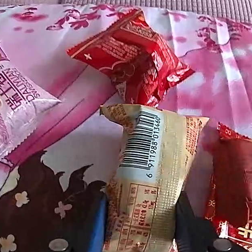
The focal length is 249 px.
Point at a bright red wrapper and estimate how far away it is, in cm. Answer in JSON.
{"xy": [134, 60], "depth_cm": 16.3}
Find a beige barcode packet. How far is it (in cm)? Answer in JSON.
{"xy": [149, 176], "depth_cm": 11.4}
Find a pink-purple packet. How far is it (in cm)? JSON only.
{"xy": [4, 99], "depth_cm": 14.8}
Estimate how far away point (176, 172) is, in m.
0.117
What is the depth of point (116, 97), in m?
0.191
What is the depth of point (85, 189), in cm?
15.1
